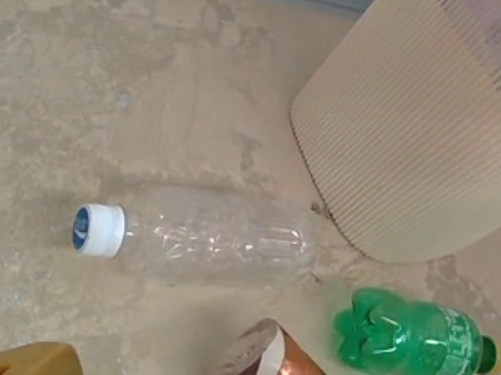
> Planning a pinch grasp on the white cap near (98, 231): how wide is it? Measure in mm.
31
